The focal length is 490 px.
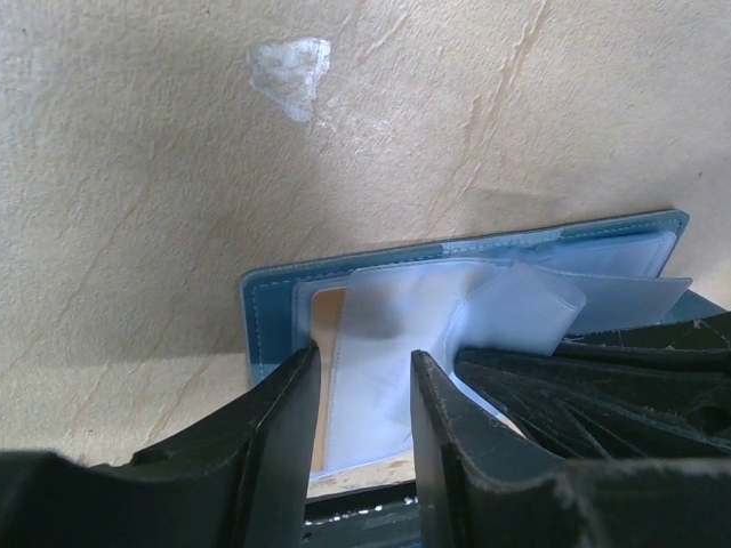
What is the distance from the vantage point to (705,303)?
191 mm

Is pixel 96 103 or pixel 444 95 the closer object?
pixel 96 103

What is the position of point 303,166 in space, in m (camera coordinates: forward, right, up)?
(0.114, -0.014, 0.025)

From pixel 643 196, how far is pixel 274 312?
0.424ft

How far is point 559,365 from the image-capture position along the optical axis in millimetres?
146

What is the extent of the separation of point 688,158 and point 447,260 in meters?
0.092

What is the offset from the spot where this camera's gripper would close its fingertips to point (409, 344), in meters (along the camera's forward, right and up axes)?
(0.015, 0.015, 0.002)

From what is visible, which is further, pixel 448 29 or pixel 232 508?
pixel 448 29

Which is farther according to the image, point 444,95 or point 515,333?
point 515,333

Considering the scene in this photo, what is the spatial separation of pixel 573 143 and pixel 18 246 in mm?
139

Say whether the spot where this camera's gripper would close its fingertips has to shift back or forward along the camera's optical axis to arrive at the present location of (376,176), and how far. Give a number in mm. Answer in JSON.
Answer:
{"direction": "back", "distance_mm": 25}

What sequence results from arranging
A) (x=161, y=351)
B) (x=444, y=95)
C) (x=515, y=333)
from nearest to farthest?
1. (x=444, y=95)
2. (x=161, y=351)
3. (x=515, y=333)

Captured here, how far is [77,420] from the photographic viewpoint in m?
0.143

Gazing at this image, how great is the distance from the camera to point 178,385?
14.8 cm

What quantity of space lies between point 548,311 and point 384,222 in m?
0.058

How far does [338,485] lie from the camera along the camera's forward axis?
0.227 m

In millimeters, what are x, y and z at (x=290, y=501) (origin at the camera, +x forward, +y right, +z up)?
(103, -16, -48)

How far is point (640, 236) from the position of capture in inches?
6.68

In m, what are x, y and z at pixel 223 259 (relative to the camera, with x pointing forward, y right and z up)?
(0.124, -0.035, 0.004)

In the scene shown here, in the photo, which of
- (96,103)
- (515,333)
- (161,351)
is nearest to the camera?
(96,103)

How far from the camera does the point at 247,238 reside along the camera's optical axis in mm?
122

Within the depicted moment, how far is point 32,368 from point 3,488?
111 millimetres

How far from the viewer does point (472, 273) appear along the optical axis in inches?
6.02

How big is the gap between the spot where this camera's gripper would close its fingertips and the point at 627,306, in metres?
0.099

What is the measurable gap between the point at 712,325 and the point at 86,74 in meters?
0.161

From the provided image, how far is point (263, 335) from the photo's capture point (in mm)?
141

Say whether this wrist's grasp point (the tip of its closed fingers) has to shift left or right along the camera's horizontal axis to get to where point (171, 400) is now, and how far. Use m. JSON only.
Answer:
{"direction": "left", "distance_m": 0.058}
